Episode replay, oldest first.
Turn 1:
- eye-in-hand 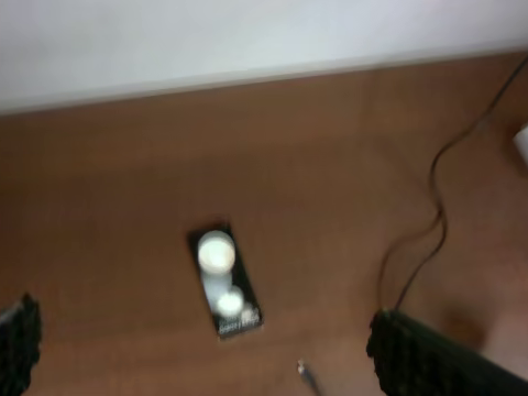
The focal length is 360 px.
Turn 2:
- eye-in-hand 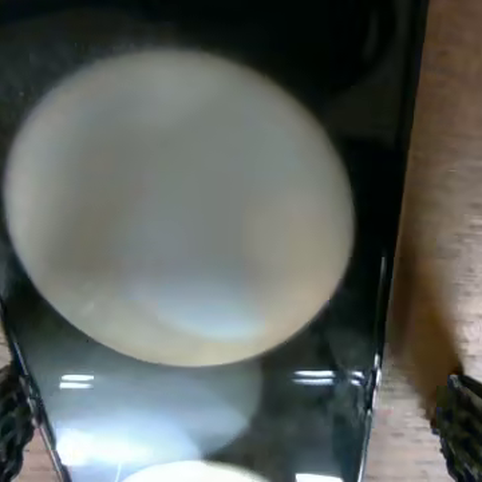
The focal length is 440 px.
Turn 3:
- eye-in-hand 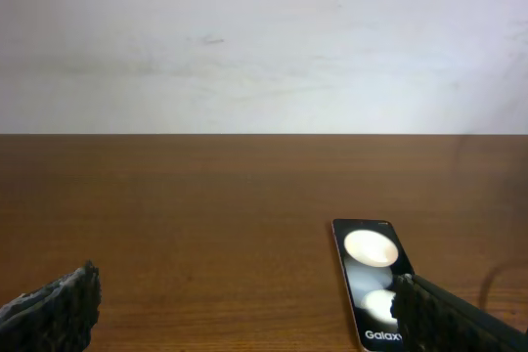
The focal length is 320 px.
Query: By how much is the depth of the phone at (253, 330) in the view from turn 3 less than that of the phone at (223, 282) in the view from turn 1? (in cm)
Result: 26.7
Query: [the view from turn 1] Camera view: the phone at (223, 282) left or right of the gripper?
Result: right
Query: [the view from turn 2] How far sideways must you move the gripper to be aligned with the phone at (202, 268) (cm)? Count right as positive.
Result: -0.7
